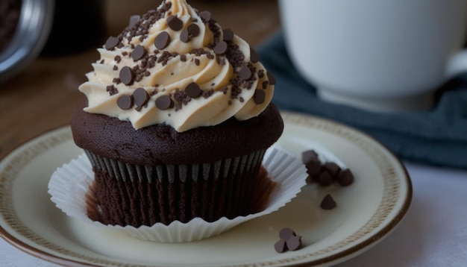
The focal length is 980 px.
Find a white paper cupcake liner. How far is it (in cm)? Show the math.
Pixel: (192, 230)
Edge pixels: (53, 201), (306, 183)
Size in pixels = sqrt((306 - 53)^2 + (201 - 183)^2) = 254 px
Physical size ≈ 8.9 cm
Distance = focal length * physical size / size in pixels = 980 * 8.9 / 254 = 34.3 cm
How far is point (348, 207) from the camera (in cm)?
34.7
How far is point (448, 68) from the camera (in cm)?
41.8
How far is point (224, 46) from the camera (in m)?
0.325
